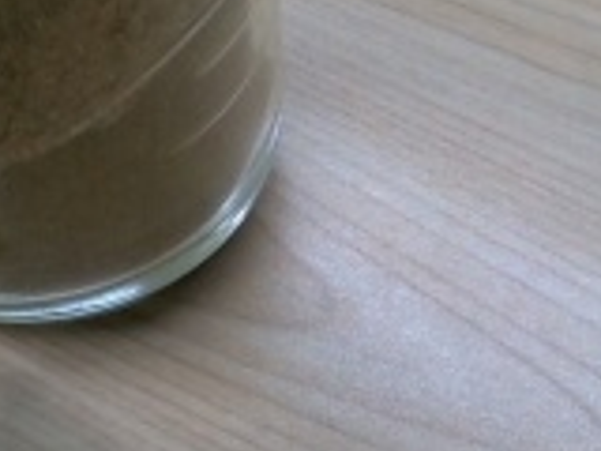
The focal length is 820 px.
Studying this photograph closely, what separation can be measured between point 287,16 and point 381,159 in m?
0.035

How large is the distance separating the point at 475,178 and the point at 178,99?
59 millimetres

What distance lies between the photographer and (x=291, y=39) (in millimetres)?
145

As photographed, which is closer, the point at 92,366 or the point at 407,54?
the point at 92,366

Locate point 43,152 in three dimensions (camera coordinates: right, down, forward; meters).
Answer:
(-0.025, -0.007, 0.081)

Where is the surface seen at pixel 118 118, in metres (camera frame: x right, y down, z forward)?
(-0.018, -0.010, 0.082)

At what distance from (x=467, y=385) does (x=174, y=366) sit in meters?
0.040

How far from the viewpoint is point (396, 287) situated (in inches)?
4.62

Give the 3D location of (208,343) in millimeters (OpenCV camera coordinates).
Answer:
(-13, 16, 112)

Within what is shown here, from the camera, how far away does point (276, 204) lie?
0.412 feet

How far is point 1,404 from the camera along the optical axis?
10.7 centimetres

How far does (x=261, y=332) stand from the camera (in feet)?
0.372

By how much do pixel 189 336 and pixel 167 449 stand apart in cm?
1.6

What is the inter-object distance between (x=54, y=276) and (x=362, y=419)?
0.043 metres

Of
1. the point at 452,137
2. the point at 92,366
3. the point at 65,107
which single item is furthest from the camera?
the point at 452,137

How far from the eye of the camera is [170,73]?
0.269 feet

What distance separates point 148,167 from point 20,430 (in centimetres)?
4.2

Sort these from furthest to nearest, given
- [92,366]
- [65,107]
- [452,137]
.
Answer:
[452,137] > [92,366] > [65,107]

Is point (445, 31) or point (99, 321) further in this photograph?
point (445, 31)

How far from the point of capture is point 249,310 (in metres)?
0.115

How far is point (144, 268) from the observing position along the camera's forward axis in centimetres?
10.3

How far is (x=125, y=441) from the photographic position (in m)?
0.105
